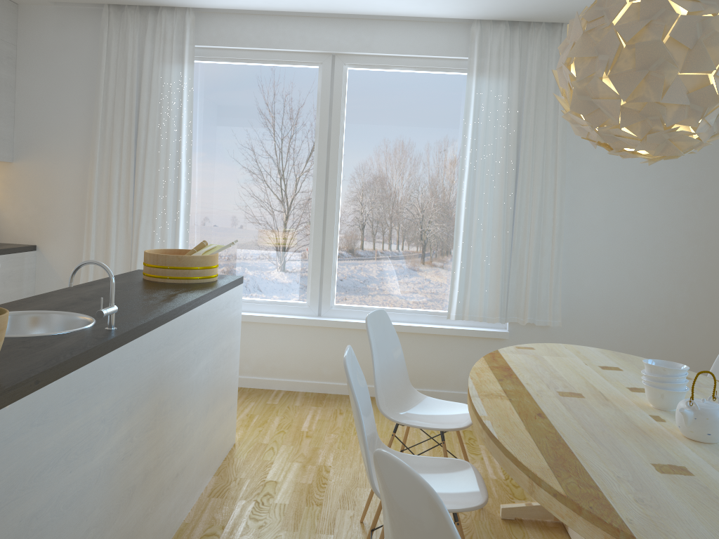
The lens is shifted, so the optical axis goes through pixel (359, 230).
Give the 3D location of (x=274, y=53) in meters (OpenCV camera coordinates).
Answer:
(-0.62, -1.28, 4.51)

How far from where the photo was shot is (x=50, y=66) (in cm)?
454

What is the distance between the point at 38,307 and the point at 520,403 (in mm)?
1765

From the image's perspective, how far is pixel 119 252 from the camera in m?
4.47

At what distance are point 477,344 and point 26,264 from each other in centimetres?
330

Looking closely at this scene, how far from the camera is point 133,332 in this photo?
2005mm

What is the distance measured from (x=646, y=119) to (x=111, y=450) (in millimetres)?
1927

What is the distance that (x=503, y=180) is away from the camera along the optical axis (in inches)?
169

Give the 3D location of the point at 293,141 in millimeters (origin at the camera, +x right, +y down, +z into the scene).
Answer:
(-487, -653, 4565)

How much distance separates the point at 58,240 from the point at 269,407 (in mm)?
2011

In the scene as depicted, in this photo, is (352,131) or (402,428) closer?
(402,428)

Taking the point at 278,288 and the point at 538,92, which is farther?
the point at 278,288

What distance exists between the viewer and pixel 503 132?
4303 mm

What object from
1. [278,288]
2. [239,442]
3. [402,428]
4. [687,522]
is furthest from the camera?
[278,288]

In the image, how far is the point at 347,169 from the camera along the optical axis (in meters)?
4.55

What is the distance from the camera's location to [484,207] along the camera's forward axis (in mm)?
4324

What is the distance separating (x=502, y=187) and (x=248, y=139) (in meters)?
1.86

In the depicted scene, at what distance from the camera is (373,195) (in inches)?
179

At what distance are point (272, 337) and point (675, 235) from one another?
9.70 feet

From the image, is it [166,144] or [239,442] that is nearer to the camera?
[239,442]

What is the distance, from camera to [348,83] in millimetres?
4526

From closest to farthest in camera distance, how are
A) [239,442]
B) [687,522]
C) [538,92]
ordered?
1. [687,522]
2. [239,442]
3. [538,92]

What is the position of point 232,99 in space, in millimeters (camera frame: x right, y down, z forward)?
(-933, -964, 4573)
